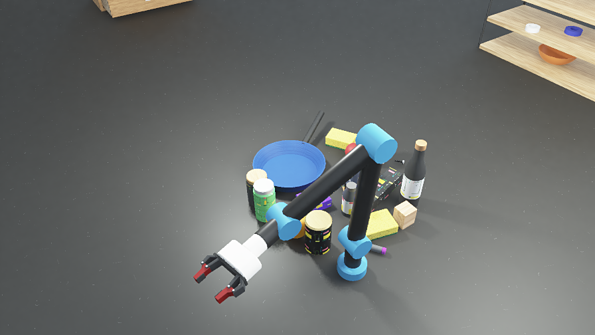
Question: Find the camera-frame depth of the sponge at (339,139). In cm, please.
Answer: 154

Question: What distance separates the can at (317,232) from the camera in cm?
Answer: 114

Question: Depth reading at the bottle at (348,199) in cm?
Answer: 126

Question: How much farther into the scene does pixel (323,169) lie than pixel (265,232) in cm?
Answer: 46

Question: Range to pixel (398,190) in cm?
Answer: 140

